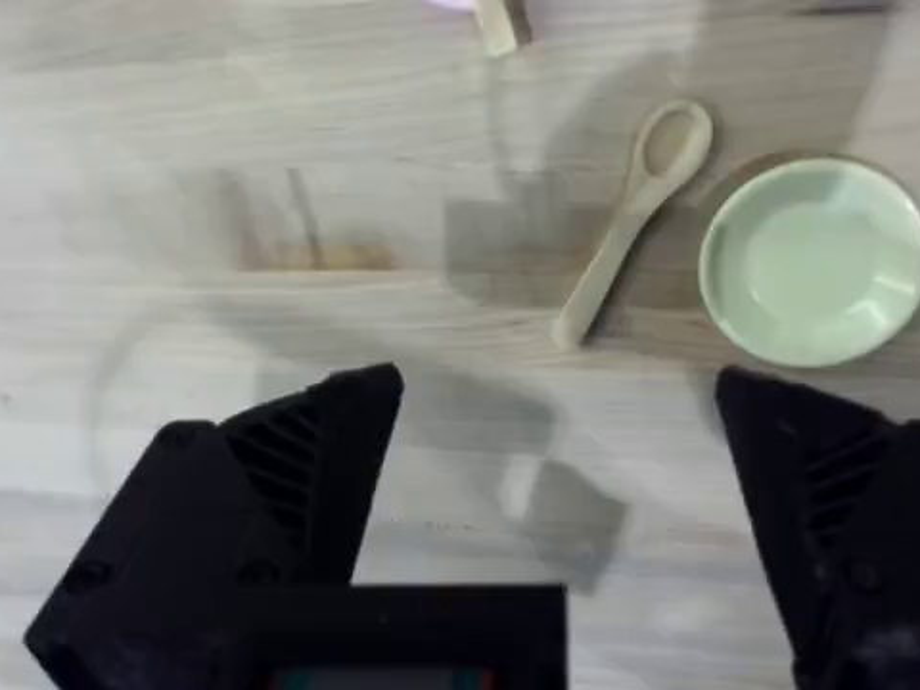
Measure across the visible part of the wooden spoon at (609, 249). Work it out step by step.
True size ~ 11.1 cm
Endpoints: (555, 341), (698, 102)
Size in the image = sqrt((698 - 555)**2 + (341 - 102)**2) = 279 px
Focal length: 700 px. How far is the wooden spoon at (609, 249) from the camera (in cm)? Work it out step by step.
Distance = focal length * true size / size in the image = 700 * 11.1 / 279 = 27.8 cm
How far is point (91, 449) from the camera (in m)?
0.396
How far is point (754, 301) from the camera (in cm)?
27.6
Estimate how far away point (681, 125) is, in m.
0.259
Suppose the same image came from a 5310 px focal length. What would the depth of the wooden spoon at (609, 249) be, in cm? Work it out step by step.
Distance = focal length * true size / size in the image = 5310 * 11.1 / 279 = 211.3 cm
